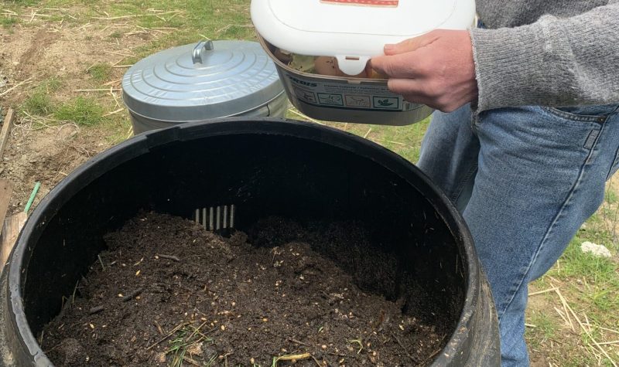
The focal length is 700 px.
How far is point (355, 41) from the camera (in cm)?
118.9
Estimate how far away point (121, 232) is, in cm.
150.5
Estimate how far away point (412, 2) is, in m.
1.231
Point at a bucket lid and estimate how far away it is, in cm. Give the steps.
Pixel: (201, 81)
Endpoints: (124, 90), (275, 72)
Apparent span = sqrt((275 - 124)**2 + (90 - 72)**2) = 152 px
True span ~ 38.0 cm
Depth = focal length * true span / apparent span = 700 * 38.0 / 152 = 175.0 cm
